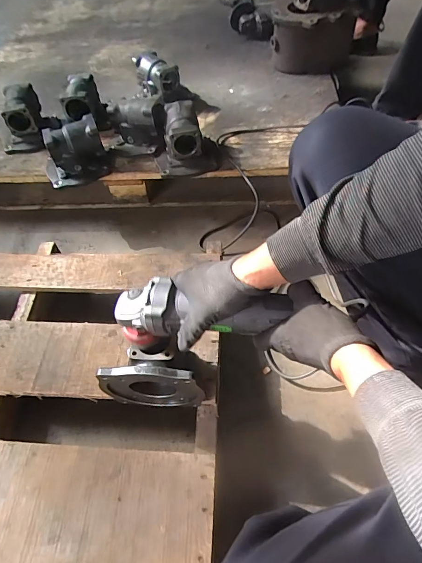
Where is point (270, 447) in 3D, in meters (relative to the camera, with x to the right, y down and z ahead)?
(0.109, 0.306, 0.683)

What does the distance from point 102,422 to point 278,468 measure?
33.8 centimetres

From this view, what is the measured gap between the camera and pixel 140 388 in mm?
573

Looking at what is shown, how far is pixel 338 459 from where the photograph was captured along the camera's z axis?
2.163 ft

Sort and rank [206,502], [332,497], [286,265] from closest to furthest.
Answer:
1. [286,265]
2. [206,502]
3. [332,497]

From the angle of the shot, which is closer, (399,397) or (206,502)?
(399,397)

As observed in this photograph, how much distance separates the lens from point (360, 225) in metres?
0.356

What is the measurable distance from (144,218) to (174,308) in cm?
57.4

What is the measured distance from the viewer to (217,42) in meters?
1.201

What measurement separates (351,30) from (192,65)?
45.8 cm

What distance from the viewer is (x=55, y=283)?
0.772 meters

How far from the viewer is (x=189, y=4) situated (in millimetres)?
1369

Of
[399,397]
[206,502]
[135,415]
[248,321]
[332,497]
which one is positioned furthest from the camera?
[135,415]

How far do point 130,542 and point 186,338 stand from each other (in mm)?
309

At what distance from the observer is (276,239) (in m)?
0.409

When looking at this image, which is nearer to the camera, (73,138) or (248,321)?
(248,321)

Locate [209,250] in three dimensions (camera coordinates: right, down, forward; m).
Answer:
(-0.004, -0.071, 0.830)

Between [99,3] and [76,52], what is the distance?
341 mm

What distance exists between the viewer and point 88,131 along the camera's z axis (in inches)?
32.74

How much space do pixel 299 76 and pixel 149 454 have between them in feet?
3.478

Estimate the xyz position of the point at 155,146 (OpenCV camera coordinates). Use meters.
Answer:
(-0.135, -0.328, 0.892)

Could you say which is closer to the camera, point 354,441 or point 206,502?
point 206,502

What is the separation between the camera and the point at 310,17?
94.6cm
